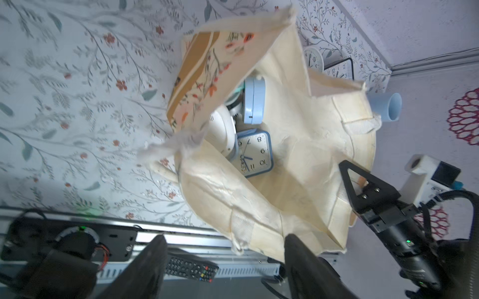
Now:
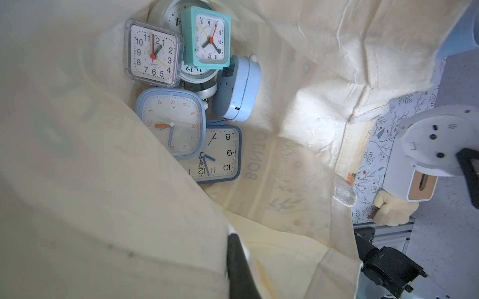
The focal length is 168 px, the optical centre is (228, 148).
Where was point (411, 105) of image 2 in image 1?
hidden
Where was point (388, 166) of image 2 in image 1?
hidden
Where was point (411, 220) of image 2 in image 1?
hidden
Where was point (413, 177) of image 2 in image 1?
hidden
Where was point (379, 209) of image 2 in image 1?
hidden
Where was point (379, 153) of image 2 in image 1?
hidden
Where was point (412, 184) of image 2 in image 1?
hidden
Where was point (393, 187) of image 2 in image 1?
hidden
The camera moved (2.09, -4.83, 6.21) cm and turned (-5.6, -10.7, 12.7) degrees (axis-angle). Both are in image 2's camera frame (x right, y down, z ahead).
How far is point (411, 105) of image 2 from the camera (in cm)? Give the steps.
Same point in image 1: hidden, so can't triangulate
Estimated depth ≈ 46.1 cm
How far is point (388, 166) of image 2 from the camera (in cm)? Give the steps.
Same point in image 1: hidden, so can't triangulate
Estimated depth ≈ 47.9 cm
